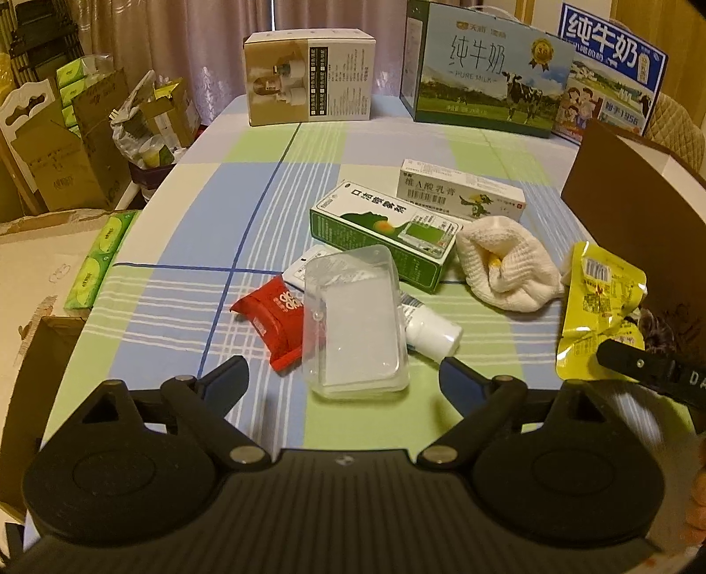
What's nearer the camera in this picture, the point at 526,394 or the yellow pouch at pixel 600,309?
The point at 526,394

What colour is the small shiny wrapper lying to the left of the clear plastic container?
The small wrapper is red.

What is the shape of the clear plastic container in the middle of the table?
Rectangular with rounded corners

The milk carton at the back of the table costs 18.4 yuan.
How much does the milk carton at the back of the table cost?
18.4 yuan

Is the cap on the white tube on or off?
The cap is on the tube.

Which is nearer to us in this shot, the point at 595,417 or the red packet at pixel 276,314?
The point at 595,417

